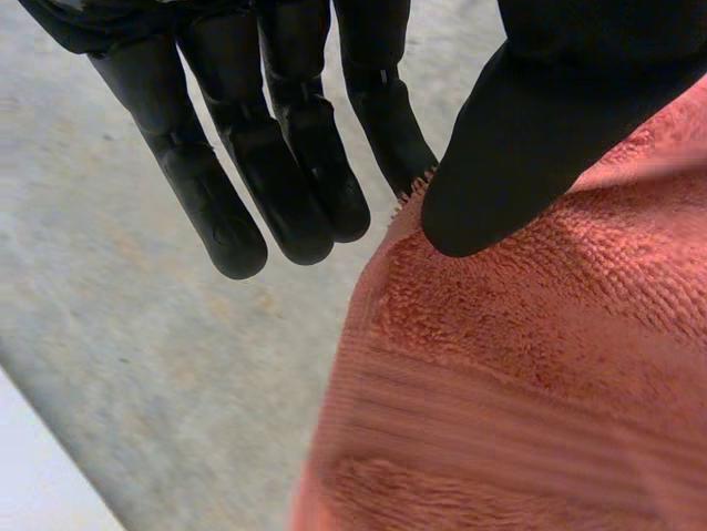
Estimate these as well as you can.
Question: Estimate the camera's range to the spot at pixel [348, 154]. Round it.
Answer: 65cm

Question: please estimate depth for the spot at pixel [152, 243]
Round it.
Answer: 62cm

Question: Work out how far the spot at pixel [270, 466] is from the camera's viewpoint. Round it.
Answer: 58cm

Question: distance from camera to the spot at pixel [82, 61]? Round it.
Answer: 65cm

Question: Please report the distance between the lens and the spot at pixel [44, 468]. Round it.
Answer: 55cm

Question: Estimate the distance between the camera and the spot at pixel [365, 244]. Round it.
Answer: 63cm

